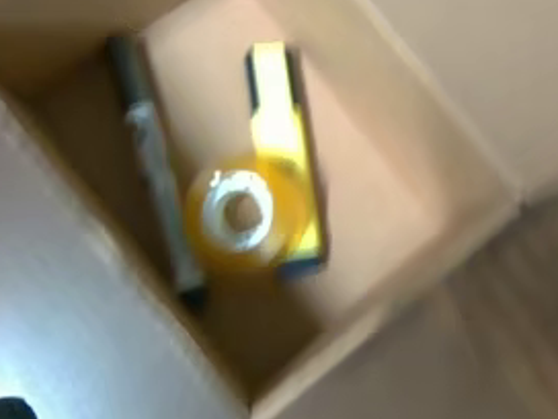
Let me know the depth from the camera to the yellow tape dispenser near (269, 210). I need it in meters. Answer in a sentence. The distance from the camera to the yellow tape dispenser near (269, 210) is 0.310 meters.
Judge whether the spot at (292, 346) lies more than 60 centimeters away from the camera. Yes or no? no
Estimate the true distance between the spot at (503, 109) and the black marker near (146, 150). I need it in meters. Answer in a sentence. The distance from the spot at (503, 109) to the black marker near (146, 150) is 0.173 meters.
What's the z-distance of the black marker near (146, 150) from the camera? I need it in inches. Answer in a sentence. From the viewpoint of this photo, the black marker near (146, 150) is 13.3 inches away.
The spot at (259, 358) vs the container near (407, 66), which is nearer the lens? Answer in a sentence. Between the spot at (259, 358) and the container near (407, 66), the lens is nearest to the container near (407, 66).
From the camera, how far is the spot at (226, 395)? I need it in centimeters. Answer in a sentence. The range from the camera to the spot at (226, 395) is 24.2 centimeters.
